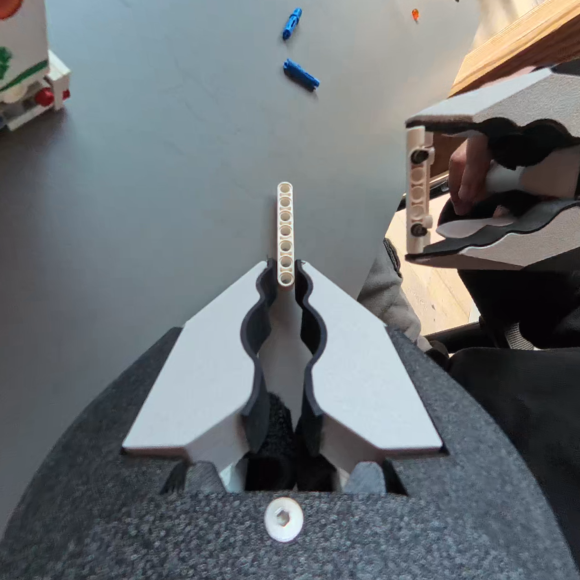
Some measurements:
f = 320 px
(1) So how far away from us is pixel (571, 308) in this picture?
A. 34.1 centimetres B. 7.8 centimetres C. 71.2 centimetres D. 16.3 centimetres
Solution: A
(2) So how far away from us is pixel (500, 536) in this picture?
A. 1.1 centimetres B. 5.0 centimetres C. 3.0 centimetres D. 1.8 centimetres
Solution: B
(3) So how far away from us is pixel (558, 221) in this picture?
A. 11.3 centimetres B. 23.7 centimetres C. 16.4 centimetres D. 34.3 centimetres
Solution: C
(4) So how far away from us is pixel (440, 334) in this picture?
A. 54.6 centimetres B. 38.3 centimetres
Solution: A
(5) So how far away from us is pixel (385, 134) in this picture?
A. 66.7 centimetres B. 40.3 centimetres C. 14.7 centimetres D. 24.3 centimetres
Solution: D
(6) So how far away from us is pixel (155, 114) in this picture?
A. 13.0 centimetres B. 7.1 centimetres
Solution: A
